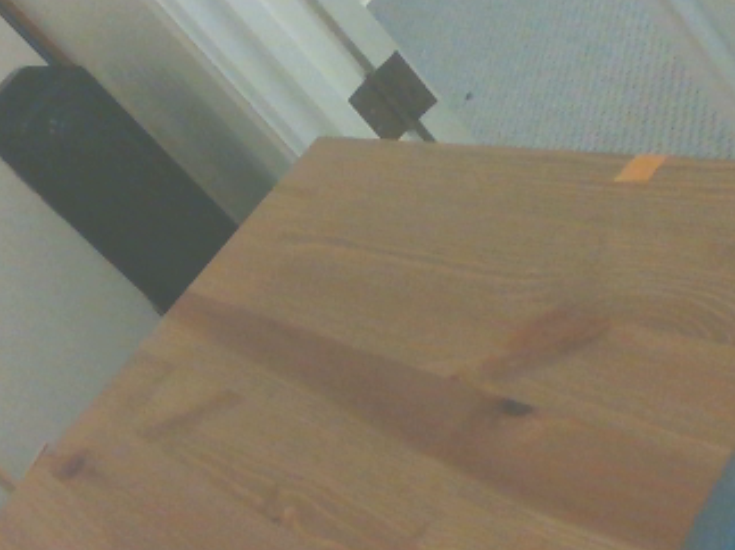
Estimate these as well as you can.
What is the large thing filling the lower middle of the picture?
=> A wooden tabletop.
Assess if the point seen at (94, 169) is at a larger distance from the camera than the surface at (392, 244). True or false?
=> True.
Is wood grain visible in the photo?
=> Yes, it is.
Which object, the surface at (46, 348) or the surface at (676, 289), has more distance to the camera?
=> The surface at (46, 348).
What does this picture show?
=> A tilted view of a brown wooden surface with an orange mark near its edge, with a long dark object, white trim and grey flooring beyond it.
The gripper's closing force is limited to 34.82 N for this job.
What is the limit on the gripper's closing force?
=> 34.82 N
